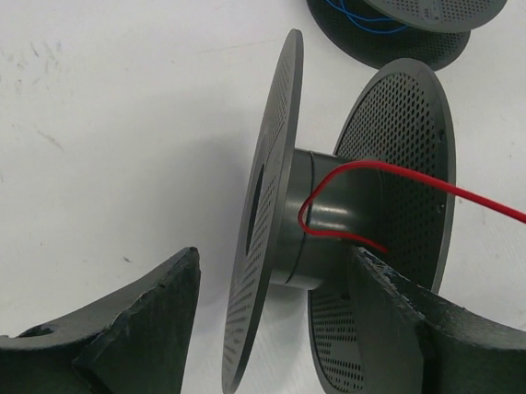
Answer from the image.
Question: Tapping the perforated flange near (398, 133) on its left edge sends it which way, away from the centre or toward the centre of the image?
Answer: away from the centre

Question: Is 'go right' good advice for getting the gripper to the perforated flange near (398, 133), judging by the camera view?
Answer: yes

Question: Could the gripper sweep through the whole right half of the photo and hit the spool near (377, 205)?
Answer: yes

